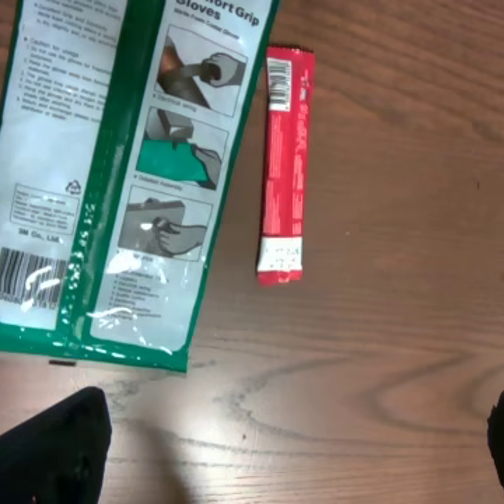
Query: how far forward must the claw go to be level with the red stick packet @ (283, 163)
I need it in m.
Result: Approximately 0.227 m.
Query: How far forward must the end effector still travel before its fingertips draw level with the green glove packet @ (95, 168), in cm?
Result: Looks like 18.7 cm.
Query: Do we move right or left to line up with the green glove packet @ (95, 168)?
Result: Pretty sure it's left.
